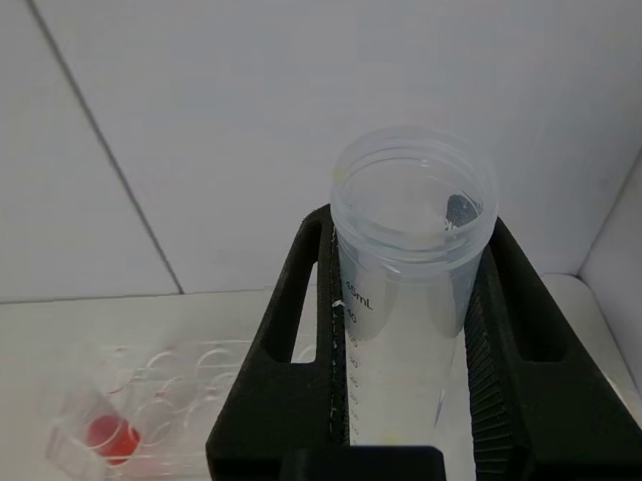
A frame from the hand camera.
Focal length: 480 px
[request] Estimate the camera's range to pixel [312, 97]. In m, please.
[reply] Pixel [312, 97] sits 0.31 m from the camera.
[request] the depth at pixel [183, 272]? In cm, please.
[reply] Pixel [183, 272] has a depth from the camera of 45 cm.
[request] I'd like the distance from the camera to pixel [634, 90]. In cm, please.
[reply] Seen from the camera, pixel [634, 90] lies at a depth of 30 cm.
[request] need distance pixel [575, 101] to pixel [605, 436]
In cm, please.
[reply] A string stretched from pixel [575, 101] to pixel [605, 436] would measure 28 cm.
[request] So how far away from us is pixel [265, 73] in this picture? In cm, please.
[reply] Pixel [265, 73] sits 30 cm from the camera.
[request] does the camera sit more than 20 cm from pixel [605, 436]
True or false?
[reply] false
